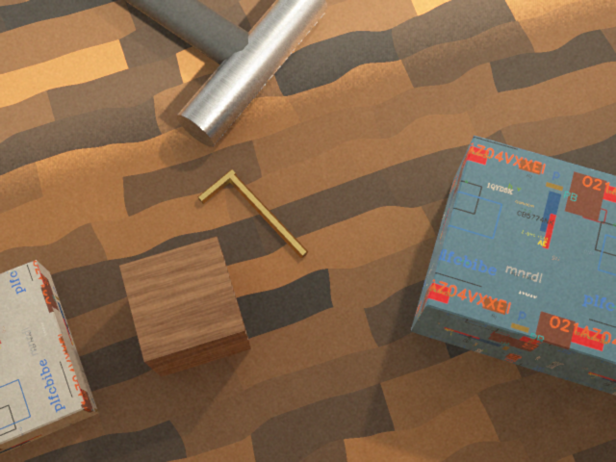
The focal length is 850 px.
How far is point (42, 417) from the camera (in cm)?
42.1
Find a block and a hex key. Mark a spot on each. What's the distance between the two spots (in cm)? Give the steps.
Block: pixel (184, 307), depth ≈ 41.4 cm
Hex key: pixel (256, 206), depth ≈ 47.9 cm
Difference across the image ≈ 6.0 cm
Depth difference = 47.9 - 41.4 = 6.5 cm
Straight-line distance = sqrt(difference across the image^2 + depth difference^2) = sqrt(6.0^2 + 6.5^2) = 8.8 cm
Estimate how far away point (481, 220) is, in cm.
41.4
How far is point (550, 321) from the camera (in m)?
0.399
